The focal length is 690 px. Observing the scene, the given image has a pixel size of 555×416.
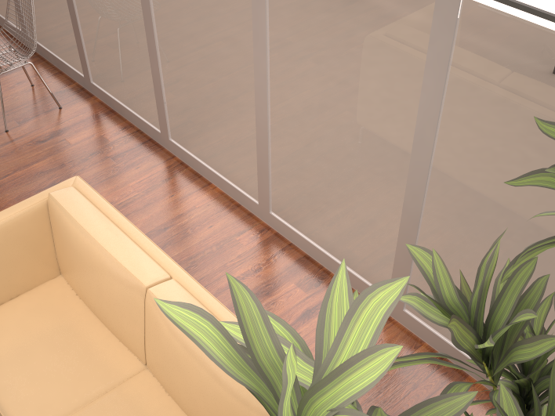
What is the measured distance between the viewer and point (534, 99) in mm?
2417

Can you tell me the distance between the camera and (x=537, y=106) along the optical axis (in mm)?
2421

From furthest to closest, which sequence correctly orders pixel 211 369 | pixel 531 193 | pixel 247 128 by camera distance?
1. pixel 247 128
2. pixel 531 193
3. pixel 211 369

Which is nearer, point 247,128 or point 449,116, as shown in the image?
point 449,116

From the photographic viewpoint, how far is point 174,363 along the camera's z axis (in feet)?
8.55

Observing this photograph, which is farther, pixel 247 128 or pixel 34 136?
pixel 34 136

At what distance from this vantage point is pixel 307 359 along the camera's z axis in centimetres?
122

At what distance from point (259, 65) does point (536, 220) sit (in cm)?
157

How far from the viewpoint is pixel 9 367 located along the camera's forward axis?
2864 mm

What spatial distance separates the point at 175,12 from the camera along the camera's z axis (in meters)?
3.90

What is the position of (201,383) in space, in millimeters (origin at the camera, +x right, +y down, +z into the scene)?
(-280, 644, 2487)

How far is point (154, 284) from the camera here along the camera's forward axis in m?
2.70

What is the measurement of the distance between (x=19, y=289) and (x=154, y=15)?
1816 mm

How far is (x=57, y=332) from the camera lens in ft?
9.91

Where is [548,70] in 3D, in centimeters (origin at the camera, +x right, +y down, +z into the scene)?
(87, -44, 233)

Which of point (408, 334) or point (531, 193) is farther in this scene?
point (408, 334)

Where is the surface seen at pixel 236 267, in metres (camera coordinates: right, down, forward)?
(-0.23, 0.34, 3.92)

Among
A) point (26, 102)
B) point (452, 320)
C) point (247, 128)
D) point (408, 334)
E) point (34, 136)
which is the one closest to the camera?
point (452, 320)

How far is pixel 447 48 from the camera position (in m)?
2.59

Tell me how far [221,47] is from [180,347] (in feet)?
5.91

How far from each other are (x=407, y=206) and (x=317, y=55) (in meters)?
0.78

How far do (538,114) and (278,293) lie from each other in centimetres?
177

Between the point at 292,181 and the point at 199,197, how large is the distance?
850mm
